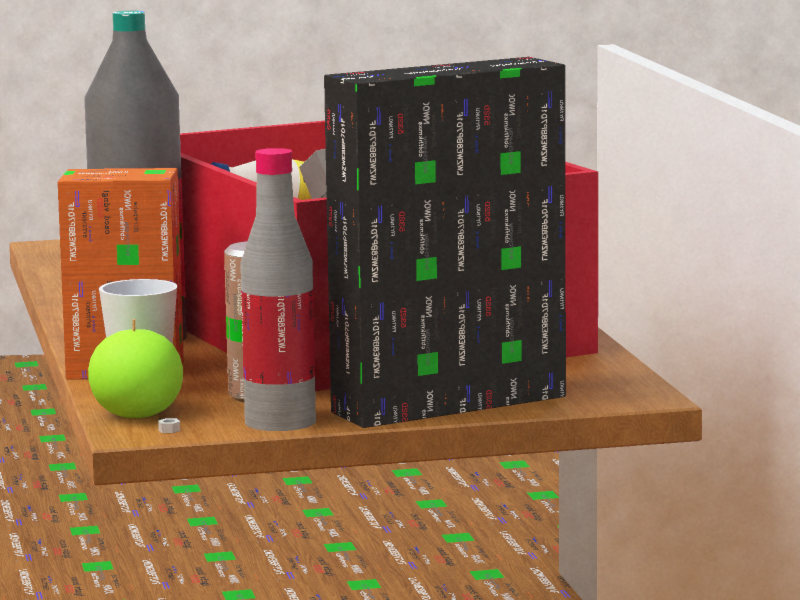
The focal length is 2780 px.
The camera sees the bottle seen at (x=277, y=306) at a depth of 2.3 m.
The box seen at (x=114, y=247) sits 2.5 m from the camera.
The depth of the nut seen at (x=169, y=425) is 2.3 m.
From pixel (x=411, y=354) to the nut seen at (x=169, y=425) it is 0.2 m.
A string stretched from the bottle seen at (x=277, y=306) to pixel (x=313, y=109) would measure 3.0 m.
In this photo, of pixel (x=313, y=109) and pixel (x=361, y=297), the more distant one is pixel (x=313, y=109).
